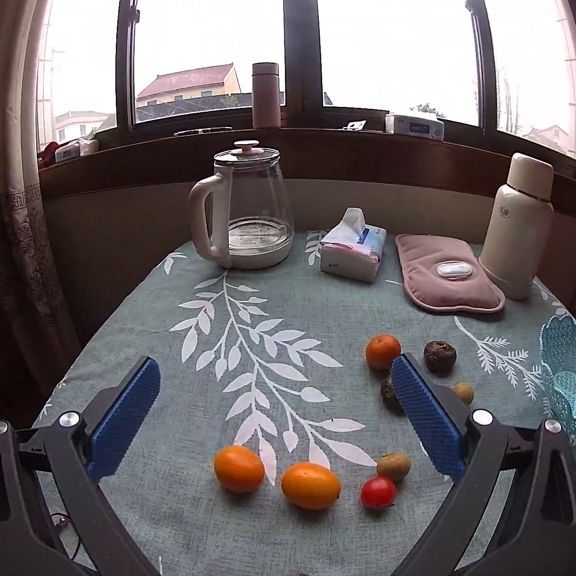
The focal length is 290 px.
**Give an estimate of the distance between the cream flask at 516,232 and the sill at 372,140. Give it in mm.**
358 mm

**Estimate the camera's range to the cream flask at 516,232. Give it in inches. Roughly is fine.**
14 in

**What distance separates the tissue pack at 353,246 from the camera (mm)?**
446 mm

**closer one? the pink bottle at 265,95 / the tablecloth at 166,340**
The tablecloth

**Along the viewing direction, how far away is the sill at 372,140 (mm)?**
562 mm

